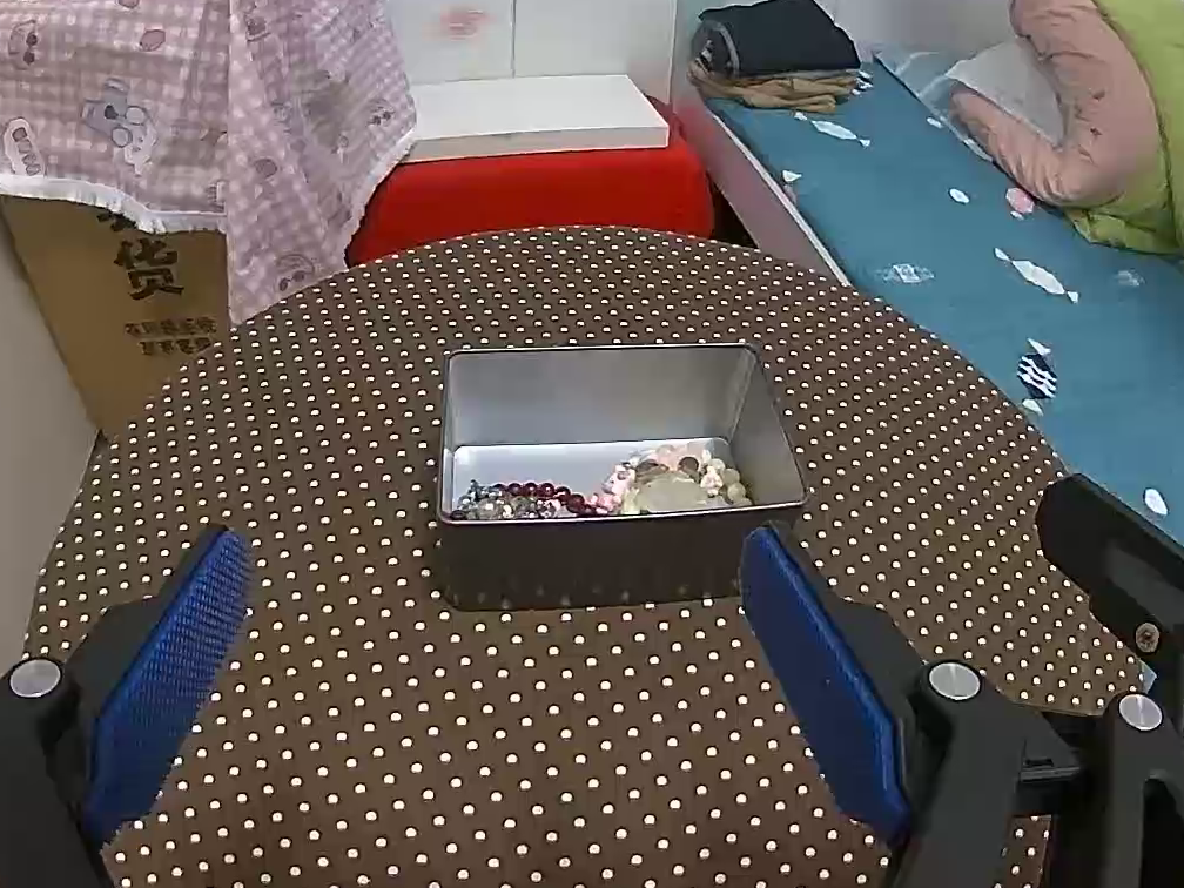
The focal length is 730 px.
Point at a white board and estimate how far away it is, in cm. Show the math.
Location: (544, 118)
Edge pixels: (415, 122), (655, 108)
Size in the image = √((655 - 415)² + (122 - 108)²) = 240 px
Real size ≈ 51.2 cm
Depth = focal length × real size / size in the image = 730 × 51.2 / 240 = 155.7 cm
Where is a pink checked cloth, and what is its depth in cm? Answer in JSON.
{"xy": [179, 71], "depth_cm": 76.6}
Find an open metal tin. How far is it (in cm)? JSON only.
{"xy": [614, 399], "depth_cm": 34.8}
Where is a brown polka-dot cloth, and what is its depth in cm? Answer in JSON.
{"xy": [556, 787], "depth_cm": 24.4}
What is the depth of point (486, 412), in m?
0.351
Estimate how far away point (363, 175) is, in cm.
129.2
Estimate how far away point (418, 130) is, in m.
1.410
